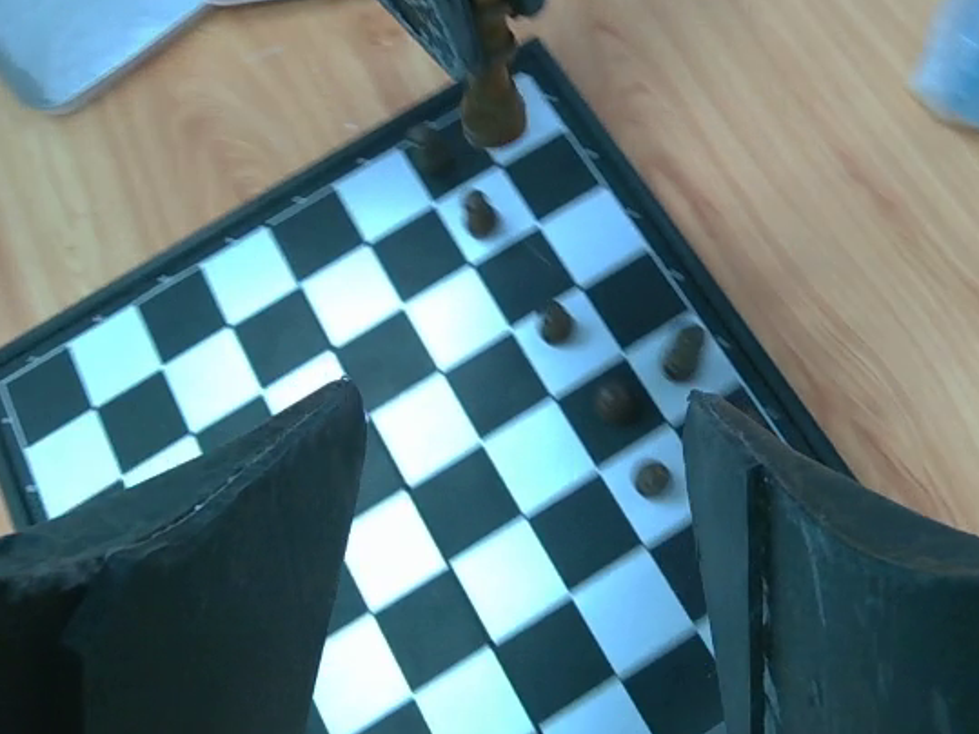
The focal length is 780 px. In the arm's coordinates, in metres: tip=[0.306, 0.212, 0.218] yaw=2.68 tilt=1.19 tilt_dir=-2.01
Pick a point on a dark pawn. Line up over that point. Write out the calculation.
Dark pawn: pixel (685, 351)
Where the gripper would land: (563, 487)
Error right in the image ≈ 0.050 m
Error up in the image ≈ 0.050 m
Image right, in the arm's axes = (cos(yaw), sin(yaw)) = (cos(2.68), sin(2.68)) = (-0.895, 0.445)
Image up, in the arm's axes = (-sin(yaw), cos(yaw)) = (-0.445, -0.895)
Move = error right * image right + error up * image up = 0.050 * (-0.895, 0.445) + 0.050 * (-0.445, -0.895) = (-0.067, -0.023) m
Target = tip + move = (0.306, 0.212) + (-0.067, -0.023) = (0.239, 0.189) m
Distance to move = sqrt((-0.067)^2 + (-0.023)^2) = 0.071 m
Already lined up (within 0.02 m)? 0.071 >= 0.02, so no
